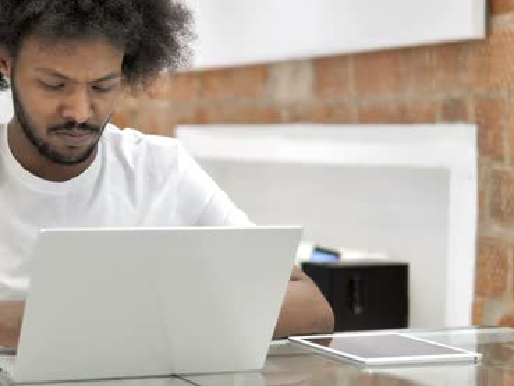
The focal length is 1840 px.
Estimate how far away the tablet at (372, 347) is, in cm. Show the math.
Endpoints: (288, 339), (479, 358)
Real size ≈ 27.0 cm
Size in the image = sqrt((479 - 288)^2 + (358 - 339)^2) = 192 px
Depth = focal length * real size / size in the image = 1840 * 27.0 / 192 = 258.8 cm
